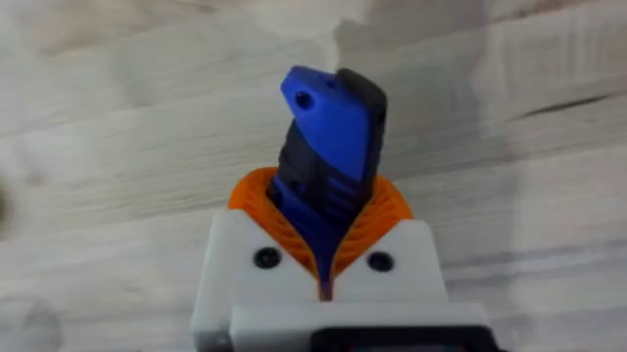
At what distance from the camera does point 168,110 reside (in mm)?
262

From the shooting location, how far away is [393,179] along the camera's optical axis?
0.267 m

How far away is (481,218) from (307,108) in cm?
18.1

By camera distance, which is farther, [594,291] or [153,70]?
[594,291]

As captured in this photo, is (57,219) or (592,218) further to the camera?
(57,219)

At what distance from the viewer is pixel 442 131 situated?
0.250 metres

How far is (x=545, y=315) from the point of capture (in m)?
0.297

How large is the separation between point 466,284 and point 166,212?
0.255 metres

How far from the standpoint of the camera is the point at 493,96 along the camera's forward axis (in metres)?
0.238

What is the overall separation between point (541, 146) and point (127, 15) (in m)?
0.294

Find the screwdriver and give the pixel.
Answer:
[328,127]

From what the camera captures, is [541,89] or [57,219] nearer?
[541,89]

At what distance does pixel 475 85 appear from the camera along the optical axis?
23.7 cm

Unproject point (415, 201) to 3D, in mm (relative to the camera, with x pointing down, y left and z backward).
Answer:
(23, -74, -272)

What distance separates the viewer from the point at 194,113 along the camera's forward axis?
10.29 inches

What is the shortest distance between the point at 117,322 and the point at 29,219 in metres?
0.124

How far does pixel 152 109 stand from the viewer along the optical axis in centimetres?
26.3

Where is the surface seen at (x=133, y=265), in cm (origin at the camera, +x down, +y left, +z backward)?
(8.5, 16.5, -32.0)
